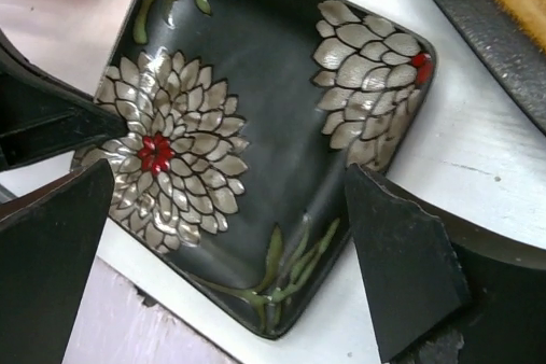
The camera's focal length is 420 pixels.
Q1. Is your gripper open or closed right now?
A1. Open

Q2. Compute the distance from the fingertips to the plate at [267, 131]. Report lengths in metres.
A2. Approx. 0.120 metres.

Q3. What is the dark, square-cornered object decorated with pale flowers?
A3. A plate or tray

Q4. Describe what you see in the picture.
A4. Black gripper fingers reach over a dark plate decorated with pale, red-centred flowers and green leaves, resting on a light surface.

